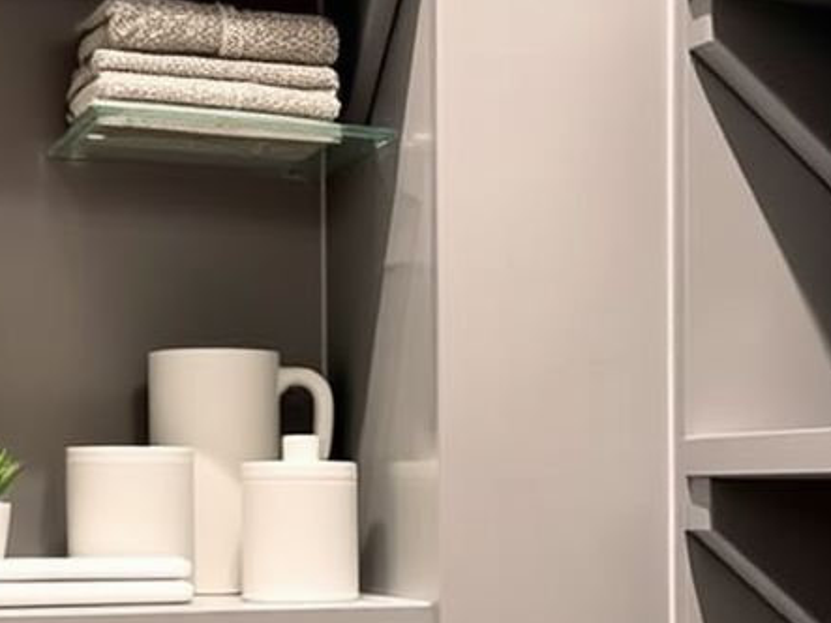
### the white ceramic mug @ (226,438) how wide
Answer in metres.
Approximately 0.122m.

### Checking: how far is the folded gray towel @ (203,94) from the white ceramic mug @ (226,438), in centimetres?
Just about 22.9cm.

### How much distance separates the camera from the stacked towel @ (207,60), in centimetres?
Depth: 173.0cm.

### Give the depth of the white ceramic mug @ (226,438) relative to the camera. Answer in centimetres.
I'd estimate 179.5cm.

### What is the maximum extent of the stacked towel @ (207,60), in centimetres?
16.7cm.

